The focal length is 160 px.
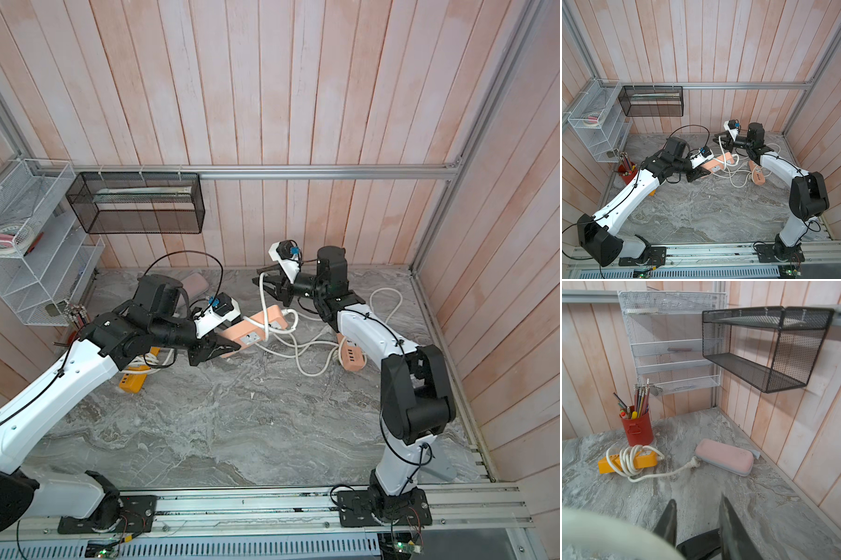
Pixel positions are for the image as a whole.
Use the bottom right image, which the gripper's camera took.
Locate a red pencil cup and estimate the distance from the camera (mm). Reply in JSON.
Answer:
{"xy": [638, 431], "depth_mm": 518}

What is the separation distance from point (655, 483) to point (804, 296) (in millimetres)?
567

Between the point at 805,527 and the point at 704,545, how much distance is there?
0.229m

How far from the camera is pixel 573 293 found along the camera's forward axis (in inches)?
17.95

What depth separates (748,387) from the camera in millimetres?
587

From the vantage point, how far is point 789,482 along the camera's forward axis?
1.438ft

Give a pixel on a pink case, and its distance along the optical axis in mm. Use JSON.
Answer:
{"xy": [724, 456], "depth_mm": 468}

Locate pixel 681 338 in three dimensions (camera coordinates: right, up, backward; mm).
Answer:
(-82, 311, -632)

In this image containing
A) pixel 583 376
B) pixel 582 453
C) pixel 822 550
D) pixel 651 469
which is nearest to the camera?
pixel 822 550

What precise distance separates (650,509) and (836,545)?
1.315 ft

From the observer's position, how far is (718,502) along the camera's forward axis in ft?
1.287

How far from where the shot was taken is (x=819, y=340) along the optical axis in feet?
0.986

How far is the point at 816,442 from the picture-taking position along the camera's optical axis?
38.4cm

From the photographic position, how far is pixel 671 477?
454 millimetres

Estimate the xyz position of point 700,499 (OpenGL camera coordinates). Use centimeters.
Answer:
(-0.2, -18.8, -39.9)

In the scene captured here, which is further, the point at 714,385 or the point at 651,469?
the point at 714,385

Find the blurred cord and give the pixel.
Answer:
(569, 524)

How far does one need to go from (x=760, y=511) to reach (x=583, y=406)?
719 millimetres

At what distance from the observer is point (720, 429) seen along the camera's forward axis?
64.0 cm

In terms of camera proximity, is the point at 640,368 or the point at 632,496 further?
the point at 640,368
